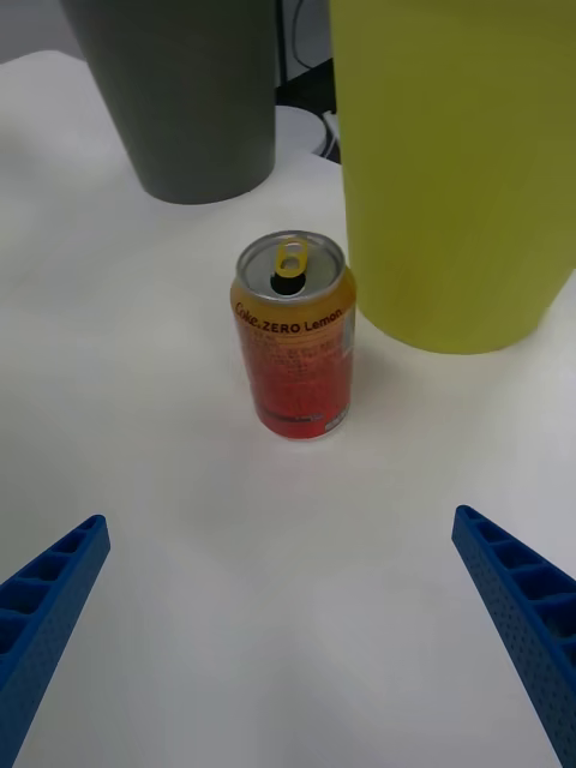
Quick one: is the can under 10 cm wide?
Yes.

